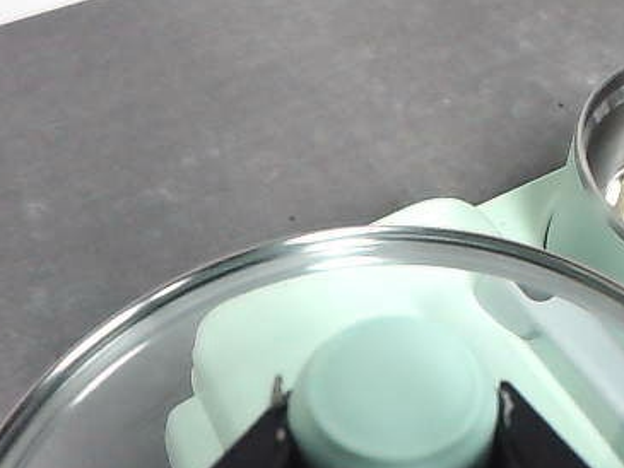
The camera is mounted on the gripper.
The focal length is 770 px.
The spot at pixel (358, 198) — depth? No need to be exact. 0.52 m or so.
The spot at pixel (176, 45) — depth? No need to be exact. 0.62 m or so.
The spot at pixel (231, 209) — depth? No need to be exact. 0.52 m or so.
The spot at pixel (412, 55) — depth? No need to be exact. 0.60 m or so.
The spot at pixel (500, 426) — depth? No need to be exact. 0.10 m or so.
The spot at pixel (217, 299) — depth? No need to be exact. 0.18 m or so.
